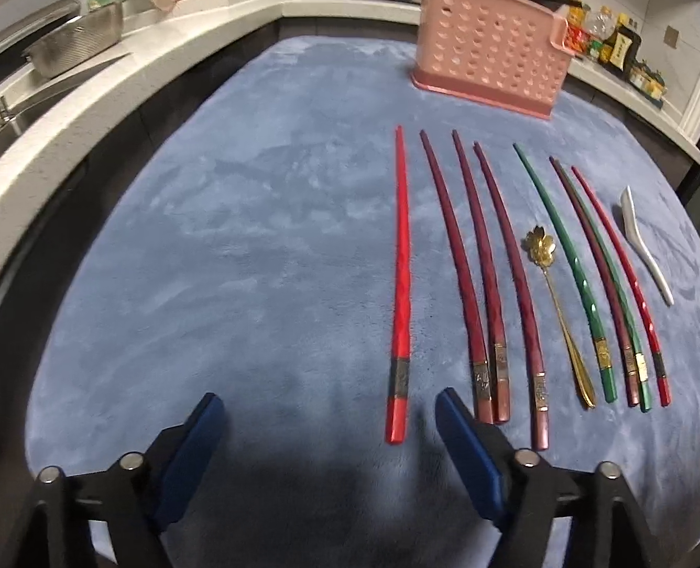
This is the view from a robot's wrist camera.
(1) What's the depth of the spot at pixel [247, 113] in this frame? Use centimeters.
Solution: Around 26.9cm.
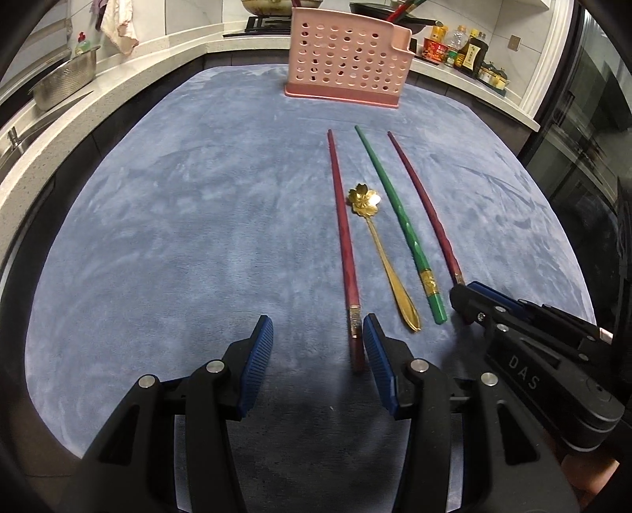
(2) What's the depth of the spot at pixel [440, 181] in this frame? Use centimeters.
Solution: Around 23.0cm.
